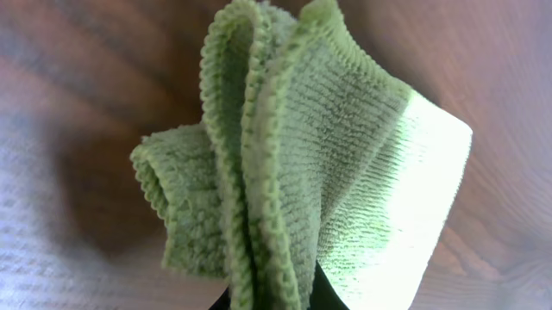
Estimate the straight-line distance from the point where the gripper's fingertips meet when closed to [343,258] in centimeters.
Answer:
5.7

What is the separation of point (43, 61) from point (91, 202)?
0.04 metres

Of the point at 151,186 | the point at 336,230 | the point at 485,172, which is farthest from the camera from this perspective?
the point at 485,172

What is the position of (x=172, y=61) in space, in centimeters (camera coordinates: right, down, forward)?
(-3.1, -2.8, 8.3)

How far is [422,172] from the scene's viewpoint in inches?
6.06

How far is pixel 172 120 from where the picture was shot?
0.09m

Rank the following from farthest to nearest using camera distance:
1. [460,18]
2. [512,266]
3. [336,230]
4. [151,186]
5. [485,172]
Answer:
[512,266]
[485,172]
[460,18]
[336,230]
[151,186]

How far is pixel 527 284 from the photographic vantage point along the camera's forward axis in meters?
0.46

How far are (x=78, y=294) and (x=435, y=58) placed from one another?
0.19m

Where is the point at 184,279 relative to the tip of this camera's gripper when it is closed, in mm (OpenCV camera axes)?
(-35, 14, 11)

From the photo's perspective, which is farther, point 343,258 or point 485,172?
point 485,172

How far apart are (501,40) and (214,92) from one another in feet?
0.68

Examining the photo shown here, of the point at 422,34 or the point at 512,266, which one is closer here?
the point at 422,34

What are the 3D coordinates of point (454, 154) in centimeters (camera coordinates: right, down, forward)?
(10.6, -0.1, 16.7)

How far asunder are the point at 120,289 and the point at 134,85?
0.07m

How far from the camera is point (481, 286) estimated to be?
0.33 meters

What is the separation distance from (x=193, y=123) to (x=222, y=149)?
0.02 metres

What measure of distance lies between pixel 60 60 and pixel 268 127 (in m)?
0.06

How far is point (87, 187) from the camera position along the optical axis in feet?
0.26

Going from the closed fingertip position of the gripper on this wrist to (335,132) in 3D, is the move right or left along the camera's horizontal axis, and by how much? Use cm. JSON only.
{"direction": "right", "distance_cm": 2.1}

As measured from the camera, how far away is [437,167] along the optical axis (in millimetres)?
160

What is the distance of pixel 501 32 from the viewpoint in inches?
7.13

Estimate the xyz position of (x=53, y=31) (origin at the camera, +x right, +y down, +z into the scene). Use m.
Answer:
(-0.054, -0.030, 0.067)

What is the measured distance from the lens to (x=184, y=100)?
8.8cm

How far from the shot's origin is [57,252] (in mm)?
81

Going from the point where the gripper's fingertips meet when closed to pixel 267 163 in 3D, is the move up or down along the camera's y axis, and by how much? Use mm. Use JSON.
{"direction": "up", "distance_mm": 32}
